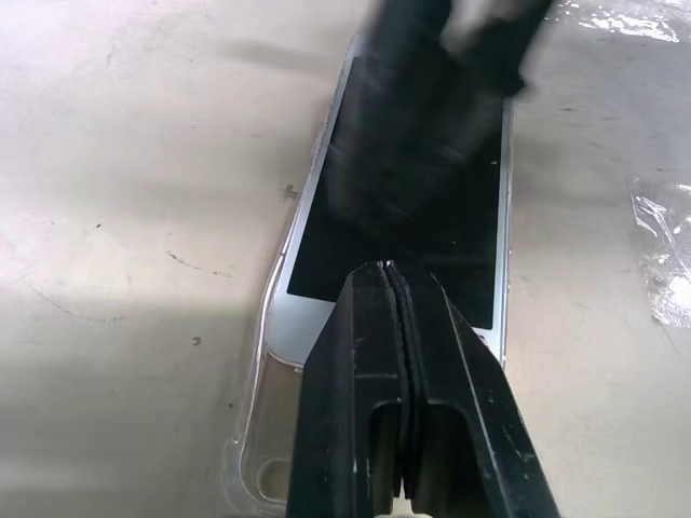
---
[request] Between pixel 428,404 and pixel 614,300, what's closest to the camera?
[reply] pixel 428,404
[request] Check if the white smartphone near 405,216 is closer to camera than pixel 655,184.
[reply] yes
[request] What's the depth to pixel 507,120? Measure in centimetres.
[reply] 13.8cm
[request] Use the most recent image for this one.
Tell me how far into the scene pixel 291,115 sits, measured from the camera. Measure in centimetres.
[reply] 14.2cm
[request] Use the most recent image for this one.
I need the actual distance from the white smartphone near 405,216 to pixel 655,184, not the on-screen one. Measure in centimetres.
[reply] 9.2cm
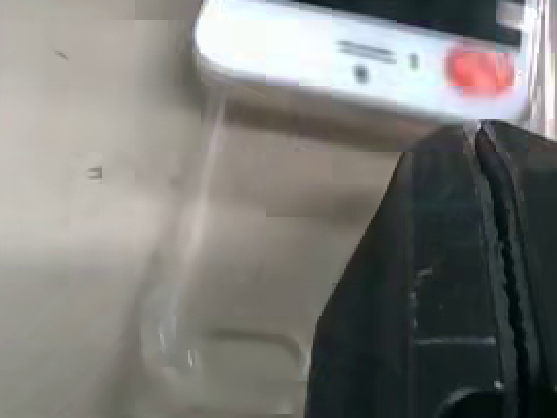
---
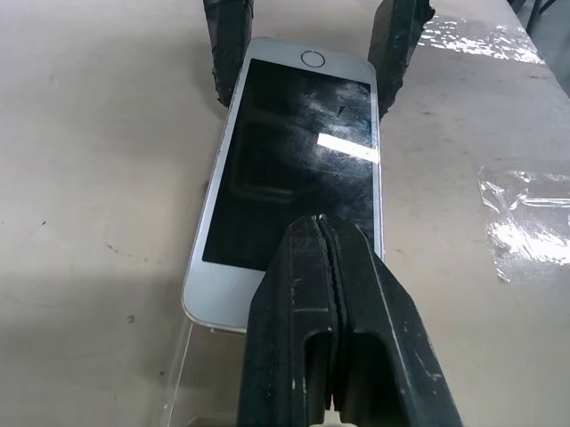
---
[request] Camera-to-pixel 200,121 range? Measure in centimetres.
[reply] 14.5cm
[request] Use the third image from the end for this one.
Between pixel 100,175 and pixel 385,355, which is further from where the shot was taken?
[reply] pixel 100,175
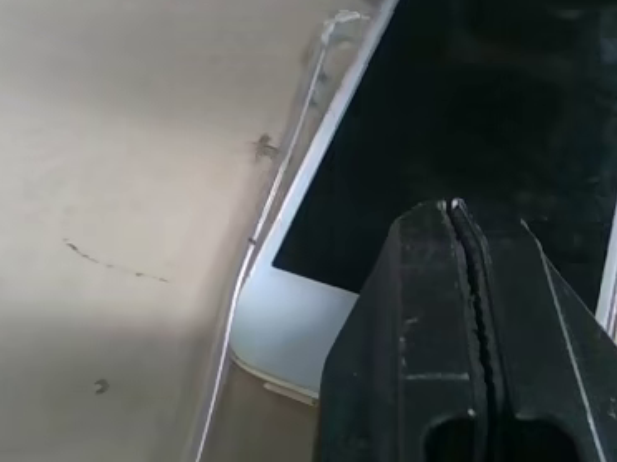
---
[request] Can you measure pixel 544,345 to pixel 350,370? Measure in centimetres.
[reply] 1.9cm
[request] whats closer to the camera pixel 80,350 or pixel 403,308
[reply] pixel 403,308
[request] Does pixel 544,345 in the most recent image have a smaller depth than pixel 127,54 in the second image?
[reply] yes
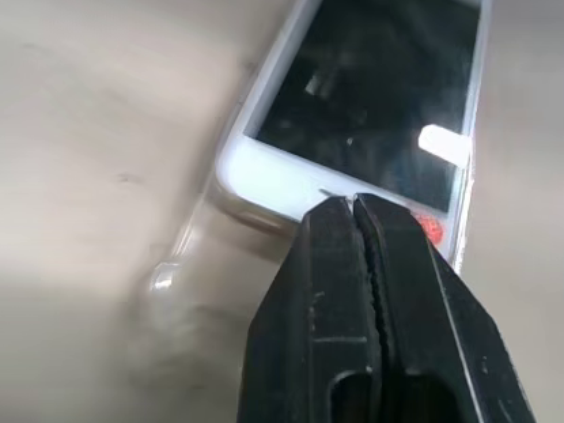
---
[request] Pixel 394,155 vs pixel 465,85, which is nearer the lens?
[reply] pixel 394,155
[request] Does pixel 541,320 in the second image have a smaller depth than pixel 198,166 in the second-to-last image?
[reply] yes
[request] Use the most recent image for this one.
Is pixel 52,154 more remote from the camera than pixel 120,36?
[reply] no
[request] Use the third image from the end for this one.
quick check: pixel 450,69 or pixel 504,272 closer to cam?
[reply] pixel 504,272
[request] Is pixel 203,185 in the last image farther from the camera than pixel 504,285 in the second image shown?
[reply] yes
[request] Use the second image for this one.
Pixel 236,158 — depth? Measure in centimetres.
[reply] 13.2cm
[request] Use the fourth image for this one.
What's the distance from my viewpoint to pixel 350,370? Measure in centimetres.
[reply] 6.5cm
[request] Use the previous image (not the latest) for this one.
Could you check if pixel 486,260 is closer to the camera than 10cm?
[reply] yes
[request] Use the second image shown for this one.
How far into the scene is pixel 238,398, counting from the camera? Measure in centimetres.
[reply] 11.4cm
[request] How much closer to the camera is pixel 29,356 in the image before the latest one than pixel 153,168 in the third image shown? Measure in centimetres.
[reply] 2.6cm
